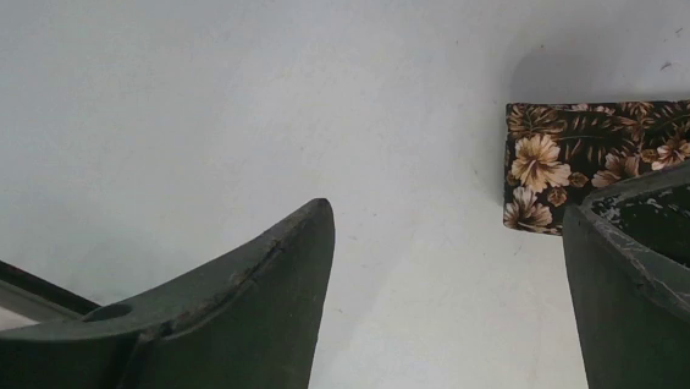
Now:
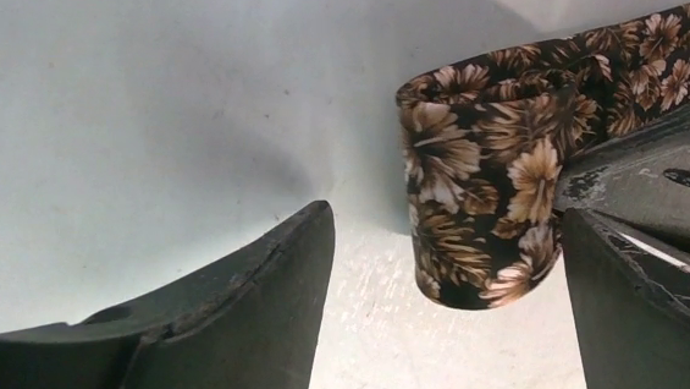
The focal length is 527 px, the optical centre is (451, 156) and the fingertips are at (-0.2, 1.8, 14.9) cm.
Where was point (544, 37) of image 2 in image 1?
[656, 99]
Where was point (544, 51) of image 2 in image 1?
[656, 107]
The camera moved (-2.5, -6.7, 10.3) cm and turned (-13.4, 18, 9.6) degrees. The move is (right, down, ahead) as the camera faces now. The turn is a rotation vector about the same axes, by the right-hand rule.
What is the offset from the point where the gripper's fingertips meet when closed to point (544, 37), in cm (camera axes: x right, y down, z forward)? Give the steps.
In image 1: (656, 99)
Lens distortion: small
With the camera's turn undone = (656, 99) rotated by (13.4, -18, -9.6) degrees = (465, -44)
Parallax in y = -44 - 37 = -81 px
Pixels from centre = -44 - 156 = -200 px
Depth = (focal length · move down - pixels from centre · move ahead) / parallax = (527 · (-6.7) - (-200) · 10.3) / (-81) = (-3530.9 - (-2060)) / (-81) = -1470.9 / (-81) = 18.2 cm
Right of the camera = (x - centre x) · depth / focal length = (544 - 451) · 18.2 / 527 = 3.2 cm
Down from the camera = (y - centre y) · depth / focal length = (37 - 156) · 18.2 / 527 = -4.1 cm
From the fingertips = (right, down, depth) - fingertips = (3.2, -4.1, 18.2) - (-0.2, 1.8, 14.9) = (3.4, -5.9, 3.3) cm
Between the fingers? no
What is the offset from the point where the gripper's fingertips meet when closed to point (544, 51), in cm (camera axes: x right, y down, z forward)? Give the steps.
In image 1: (656, 107)
Lens distortion: small
With the camera's turn undone = (656, 107) rotated by (13.4, -18, -9.6) degrees = (466, -35)
Parallax in y = -35 - 51 = -86 px
Pixels from centre = -35 - 156 = -191 px
Depth = (focal length · move down - pixels from centre · move ahead) / parallax = (527 · (-6.7) - (-191) · 10.3) / (-86) = (-3530.9 - (-1967.3)) / (-86) = -1563.6 / (-86) = 18.2 cm
Right of the camera = (x - centre x) · depth / focal length = (544 - 451) · 18.2 / 527 = 3.2 cm
Down from the camera = (y - centre y) · depth / focal length = (51 - 156) · 18.2 / 527 = -3.6 cm
From the fingertips = (right, down, depth) - fingertips = (3.2, -3.6, 18.2) - (-0.2, 1.8, 14.9) = (3.4, -5.4, 3.3) cm
Between the fingers? no
